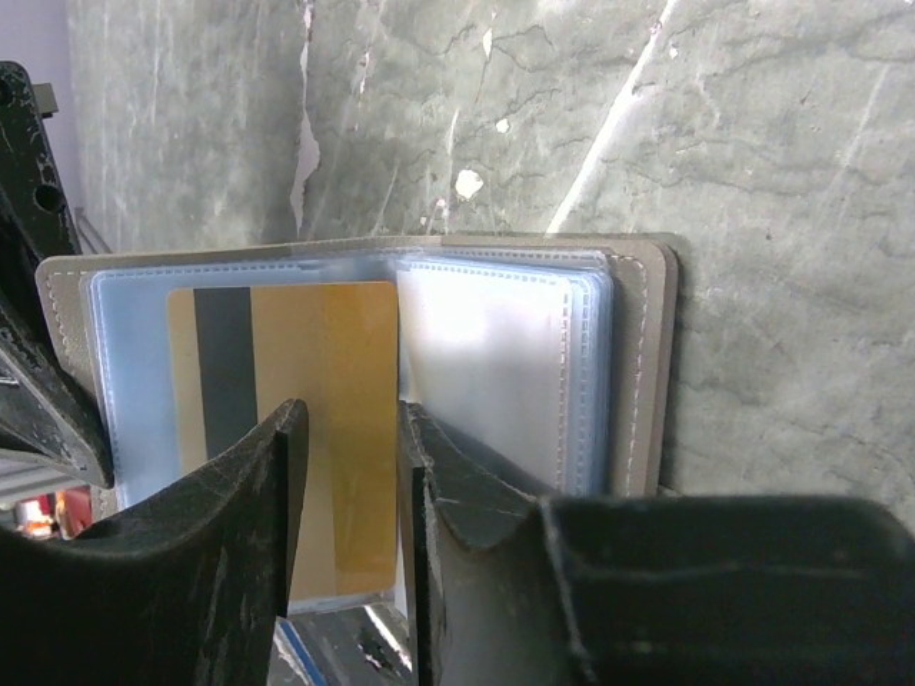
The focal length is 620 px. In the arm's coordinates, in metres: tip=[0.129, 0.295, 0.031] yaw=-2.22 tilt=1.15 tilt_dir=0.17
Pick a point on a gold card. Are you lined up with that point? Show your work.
Gold card: pixel (273, 343)
Where the gripper would land if lowered vertically: (352, 417)
Gap right in the image ≈ -0.011 m
Gap up in the image ≈ 0.018 m
Image right, in the arm's axes = (cos(yaw), sin(yaw)) = (cos(-2.22), sin(-2.22)) = (-0.605, -0.797)
Image up, in the arm's axes = (-sin(yaw), cos(yaw)) = (0.797, -0.605)
Move = gap right * image right + gap up * image up = -0.011 * (-0.605, -0.797) + 0.018 * (0.797, -0.605) = (0.021, -0.002) m
New position = tip + move = (0.129, 0.295) + (0.021, -0.002) = (0.150, 0.293) m
Distance to move = sqrt(0.021^2 + (-0.002)^2) = 0.021 m
Lined up (within 0.02 m)? 0.021 >= 0.02, so no
